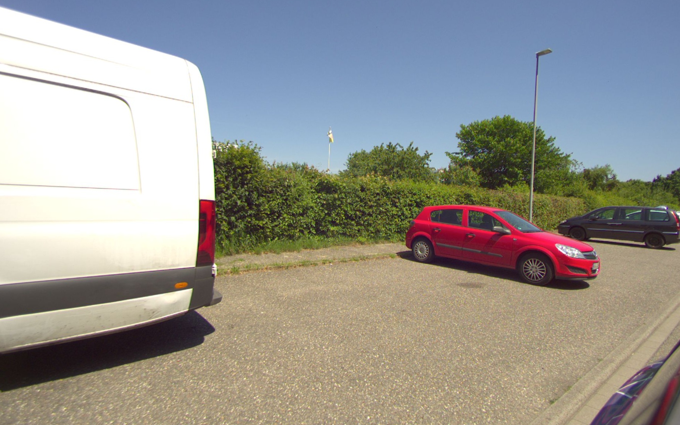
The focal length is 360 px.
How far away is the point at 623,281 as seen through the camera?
7.93 m

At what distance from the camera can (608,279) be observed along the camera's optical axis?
7.96m

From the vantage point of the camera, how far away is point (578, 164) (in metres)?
44.1

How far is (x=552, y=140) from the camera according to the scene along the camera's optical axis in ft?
108

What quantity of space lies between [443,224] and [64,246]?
758 centimetres

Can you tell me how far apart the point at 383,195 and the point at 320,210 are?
272 centimetres

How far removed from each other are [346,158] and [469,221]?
3966cm

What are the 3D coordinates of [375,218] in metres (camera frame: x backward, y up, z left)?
(-11.52, -0.17, -1.10)

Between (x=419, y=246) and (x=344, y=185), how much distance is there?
278 cm

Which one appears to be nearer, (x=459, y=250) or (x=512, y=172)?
(x=459, y=250)

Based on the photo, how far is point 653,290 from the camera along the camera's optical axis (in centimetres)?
713

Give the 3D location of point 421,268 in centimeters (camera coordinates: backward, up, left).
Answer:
(-815, -121, -180)

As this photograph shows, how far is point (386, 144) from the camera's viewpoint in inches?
1198

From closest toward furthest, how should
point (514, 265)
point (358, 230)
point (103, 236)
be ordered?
1. point (103, 236)
2. point (514, 265)
3. point (358, 230)

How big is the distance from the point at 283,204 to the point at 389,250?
315 centimetres

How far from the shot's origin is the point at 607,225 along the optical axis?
16902 millimetres

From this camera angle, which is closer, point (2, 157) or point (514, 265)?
point (2, 157)

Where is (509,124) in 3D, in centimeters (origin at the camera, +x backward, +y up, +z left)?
(-3328, 770, -1533)

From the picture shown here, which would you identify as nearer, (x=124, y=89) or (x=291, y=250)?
(x=124, y=89)

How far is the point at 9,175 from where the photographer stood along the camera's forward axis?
2389 mm

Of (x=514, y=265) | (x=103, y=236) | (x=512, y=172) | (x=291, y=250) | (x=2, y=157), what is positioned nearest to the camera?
(x=2, y=157)

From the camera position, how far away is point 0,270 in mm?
2363

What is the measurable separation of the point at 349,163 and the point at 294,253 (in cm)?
3863
